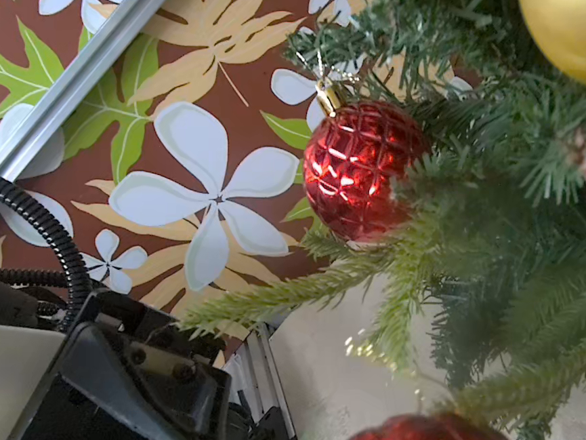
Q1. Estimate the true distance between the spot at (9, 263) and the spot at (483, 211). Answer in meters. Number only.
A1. 0.729

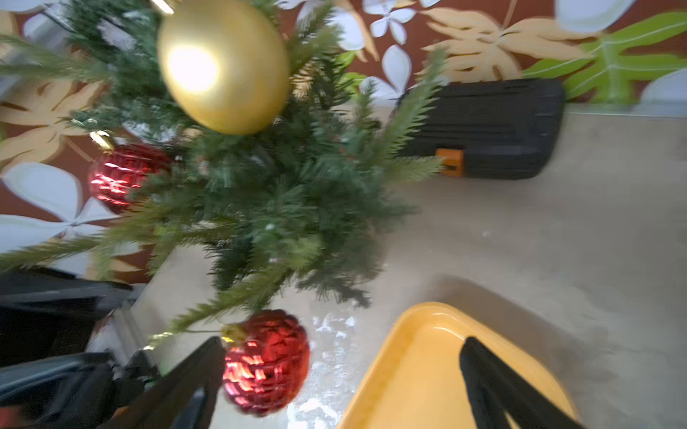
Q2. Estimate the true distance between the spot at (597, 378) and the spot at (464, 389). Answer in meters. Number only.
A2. 0.125

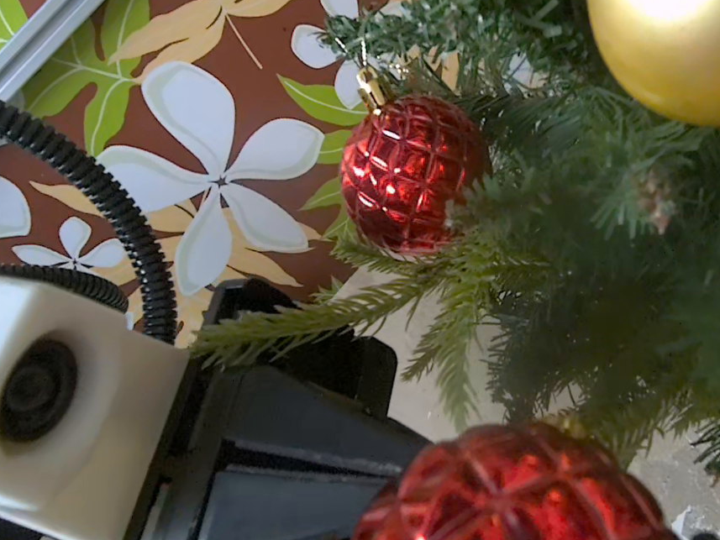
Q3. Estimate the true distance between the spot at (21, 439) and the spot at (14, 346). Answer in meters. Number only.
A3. 0.018

